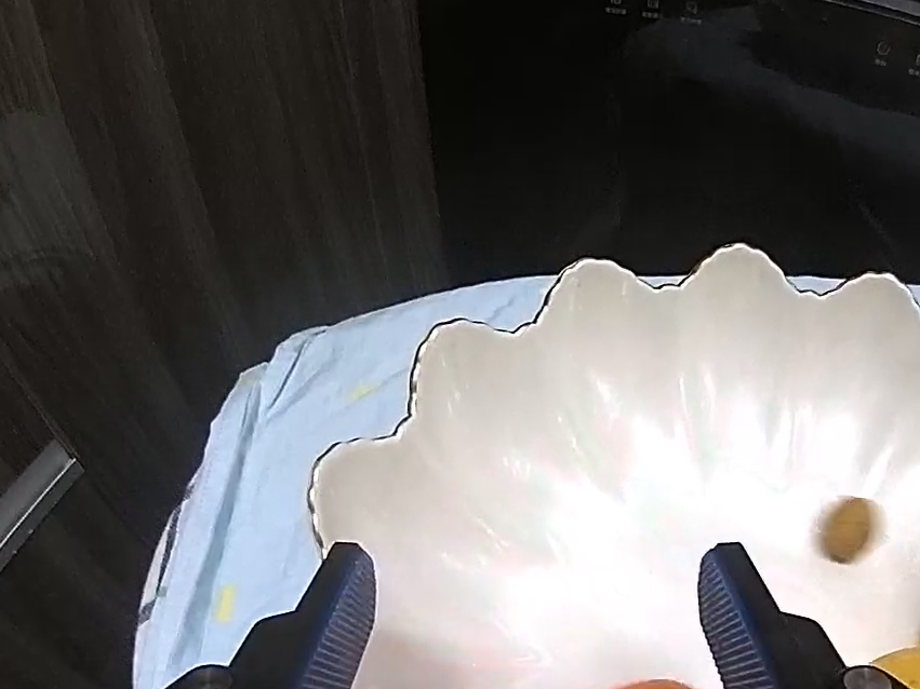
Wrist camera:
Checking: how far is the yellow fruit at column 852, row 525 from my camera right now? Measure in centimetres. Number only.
22.8
